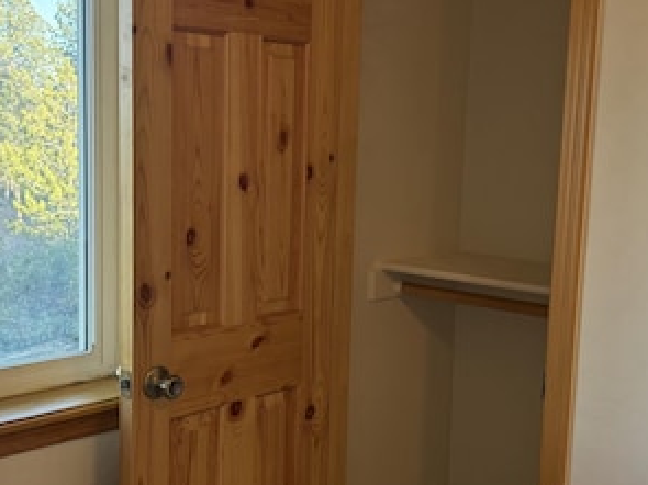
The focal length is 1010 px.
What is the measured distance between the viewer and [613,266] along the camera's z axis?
6.37ft

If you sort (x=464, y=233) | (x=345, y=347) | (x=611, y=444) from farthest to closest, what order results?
(x=464, y=233) → (x=345, y=347) → (x=611, y=444)

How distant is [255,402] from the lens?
2253mm

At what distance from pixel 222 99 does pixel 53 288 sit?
534 mm

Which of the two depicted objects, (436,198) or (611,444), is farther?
(436,198)

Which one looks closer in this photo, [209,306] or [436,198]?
[209,306]

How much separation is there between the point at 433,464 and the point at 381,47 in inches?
49.5

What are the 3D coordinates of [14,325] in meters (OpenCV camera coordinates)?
(-0.63, 0.17, 2.06)

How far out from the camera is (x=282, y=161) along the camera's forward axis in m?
2.23

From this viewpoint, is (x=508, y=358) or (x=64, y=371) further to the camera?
(x=508, y=358)

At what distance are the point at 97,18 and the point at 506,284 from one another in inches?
44.7

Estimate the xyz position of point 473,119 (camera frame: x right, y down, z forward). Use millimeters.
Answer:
(438, -360, 2974)

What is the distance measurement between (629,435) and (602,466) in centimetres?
9

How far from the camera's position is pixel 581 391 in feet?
6.58

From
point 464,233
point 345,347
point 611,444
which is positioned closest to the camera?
point 611,444

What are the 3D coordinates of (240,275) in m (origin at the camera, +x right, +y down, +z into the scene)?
(-0.18, 0.07, 2.16)

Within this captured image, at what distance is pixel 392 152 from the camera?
2726 mm

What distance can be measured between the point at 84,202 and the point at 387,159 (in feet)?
2.93

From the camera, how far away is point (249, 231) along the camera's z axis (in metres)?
2.17

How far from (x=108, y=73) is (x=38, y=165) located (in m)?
0.25

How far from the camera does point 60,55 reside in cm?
208

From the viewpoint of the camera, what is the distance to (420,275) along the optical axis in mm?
2677

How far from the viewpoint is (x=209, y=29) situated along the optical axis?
2.03 m
